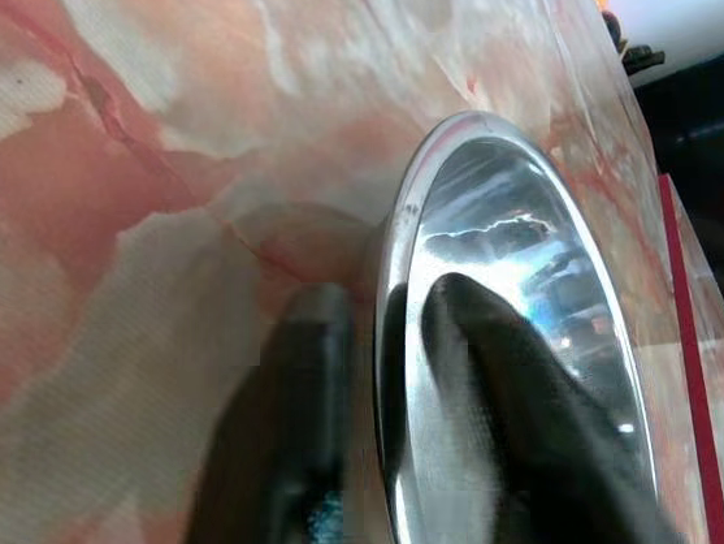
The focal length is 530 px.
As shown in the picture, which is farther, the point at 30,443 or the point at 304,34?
the point at 304,34

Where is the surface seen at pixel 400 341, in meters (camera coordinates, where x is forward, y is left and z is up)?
(0.093, -0.007, -0.012)

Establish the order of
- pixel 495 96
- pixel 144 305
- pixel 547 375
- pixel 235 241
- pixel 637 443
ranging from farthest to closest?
pixel 495 96, pixel 637 443, pixel 235 241, pixel 144 305, pixel 547 375

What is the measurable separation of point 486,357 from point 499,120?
0.382 feet

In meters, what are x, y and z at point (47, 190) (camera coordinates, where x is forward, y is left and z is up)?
(0.100, 0.061, 0.016)

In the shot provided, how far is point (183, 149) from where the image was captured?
124mm

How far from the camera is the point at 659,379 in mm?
424

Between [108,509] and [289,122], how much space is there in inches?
4.18

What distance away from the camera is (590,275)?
20.2 cm

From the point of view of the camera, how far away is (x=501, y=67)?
302mm

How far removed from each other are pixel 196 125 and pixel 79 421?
72mm

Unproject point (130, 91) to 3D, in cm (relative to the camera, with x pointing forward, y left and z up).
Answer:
(11.8, 5.3, 4.1)

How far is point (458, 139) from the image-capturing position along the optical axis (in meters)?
0.15

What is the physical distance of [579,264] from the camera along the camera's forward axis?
0.659ft

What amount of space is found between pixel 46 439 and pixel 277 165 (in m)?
0.09

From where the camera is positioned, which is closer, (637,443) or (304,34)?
(304,34)

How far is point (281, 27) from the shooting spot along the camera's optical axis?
0.524 ft

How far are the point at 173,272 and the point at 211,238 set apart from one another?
13 mm

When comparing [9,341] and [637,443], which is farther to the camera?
[637,443]

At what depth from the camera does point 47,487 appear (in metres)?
0.09

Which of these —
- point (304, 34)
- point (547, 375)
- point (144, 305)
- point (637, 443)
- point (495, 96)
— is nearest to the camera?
point (547, 375)

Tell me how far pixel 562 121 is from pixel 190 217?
333 millimetres

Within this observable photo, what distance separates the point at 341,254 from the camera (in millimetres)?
154
